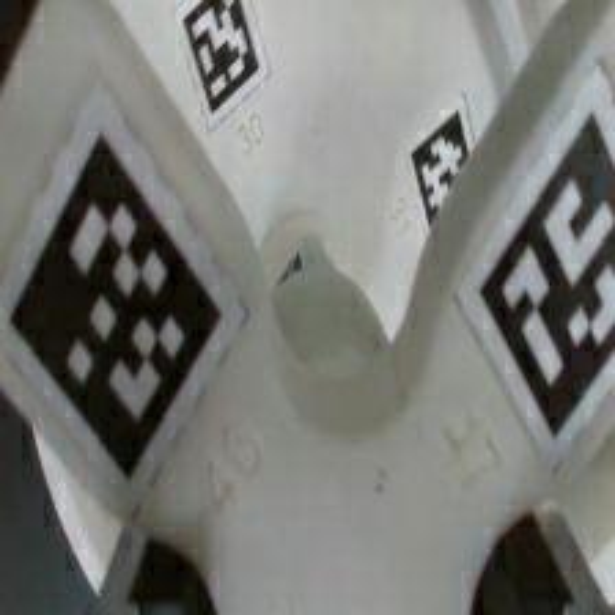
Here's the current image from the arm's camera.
Is point x=479, y=50 less than 20 cm out from the lens?
A) No B) Yes
B
Is point x=221, y=133 less than 6 cm out from the lens?
A) Yes B) No
B
Is point x=311, y=124 less than 27 cm out from the lens?
A) No B) Yes
B
Is point x=23, y=531 less than 10 cm out from the lens?
A) Yes B) No
B
Is point x=292, y=215 less than 20 cm out from the lens?
A) Yes B) No
A
Is point x=37, y=564 less than 8.2 cm out from the lens?
A) No B) Yes
A
Determine the distance from point x=23, y=531 to point x=479, y=50.
A) 37 cm B) 11 cm C) 20 cm D) 67 cm
C
please estimate depth for point x=256, y=119
A) 27 cm B) 13 cm
B
